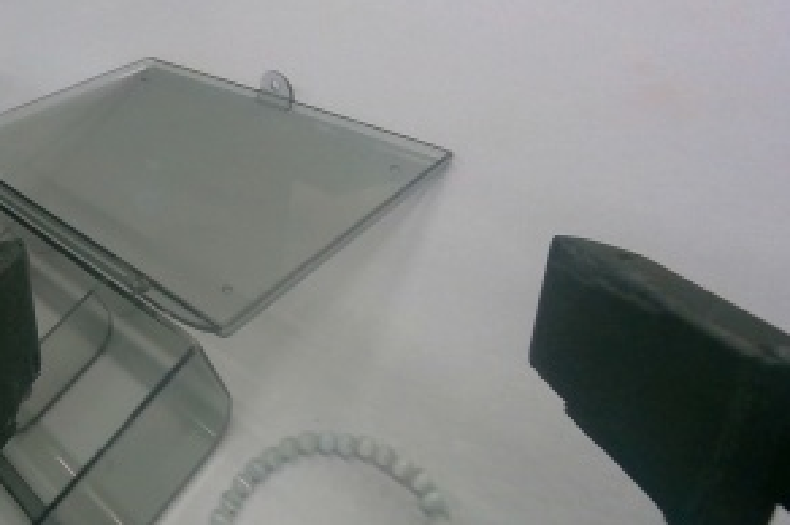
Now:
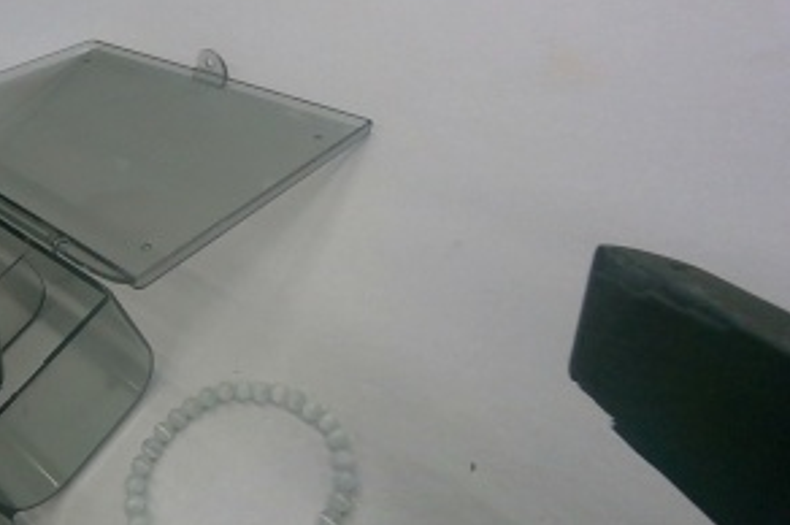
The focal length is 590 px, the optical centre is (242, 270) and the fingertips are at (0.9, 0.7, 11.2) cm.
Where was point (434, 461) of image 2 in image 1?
out of view
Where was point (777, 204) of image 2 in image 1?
out of view
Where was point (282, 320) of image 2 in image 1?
[366, 366]
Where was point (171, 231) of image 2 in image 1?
[251, 271]
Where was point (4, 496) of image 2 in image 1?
out of view
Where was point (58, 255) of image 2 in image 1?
[138, 298]
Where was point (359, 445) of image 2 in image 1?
[456, 508]
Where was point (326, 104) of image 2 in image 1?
[401, 132]
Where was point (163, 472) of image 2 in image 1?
out of view
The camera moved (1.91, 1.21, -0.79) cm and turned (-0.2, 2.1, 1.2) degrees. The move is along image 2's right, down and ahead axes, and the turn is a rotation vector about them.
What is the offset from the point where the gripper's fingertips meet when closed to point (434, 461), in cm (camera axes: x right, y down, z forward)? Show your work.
Same point in image 1: out of view, so can't triangulate
Depth by eye ≈ 15.6 cm
Right of the camera = (x − centre x) × depth / focal length = (434 − 242) × 15.6 / 590 = 5.1 cm
Down from the camera = (y − centre y) × depth / focal length = (461 − 270) × 15.6 / 590 = 5.1 cm
From the fingertips = (right, down, depth) − fingertips = (5.1, 5.1, 15.6) − (0.9, 0.7, 11.2) = (4.2, 4.4, 4.4) cm
Would closing now pinch that exact spot? no
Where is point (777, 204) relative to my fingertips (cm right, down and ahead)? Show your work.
Same point in image 1: out of view, so can't triangulate
Depth by eye ≈ 17.3 cm
Right of the camera ≈ 15.9 cm
Down from the camera ≈ -2.0 cm
From the fingertips = (right, down, depth) − fingertips = (15.9, -2.0, 17.3) − (0.9, 0.7, 11.2) = (15.0, -2.7, 6.1) cm
Would closing now pinch that exact spot? no
